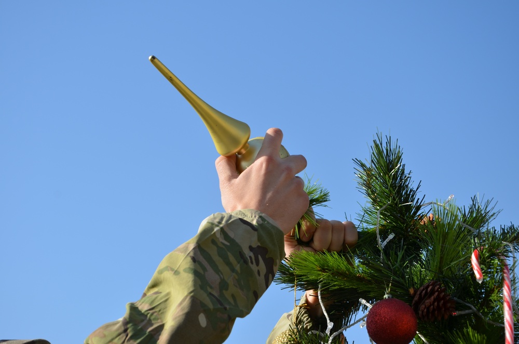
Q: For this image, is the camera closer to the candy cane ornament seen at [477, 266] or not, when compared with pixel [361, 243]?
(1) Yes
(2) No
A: 1
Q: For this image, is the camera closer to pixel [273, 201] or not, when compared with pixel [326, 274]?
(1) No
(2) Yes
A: 2
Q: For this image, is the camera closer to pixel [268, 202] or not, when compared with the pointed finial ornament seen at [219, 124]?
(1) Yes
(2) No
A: 1
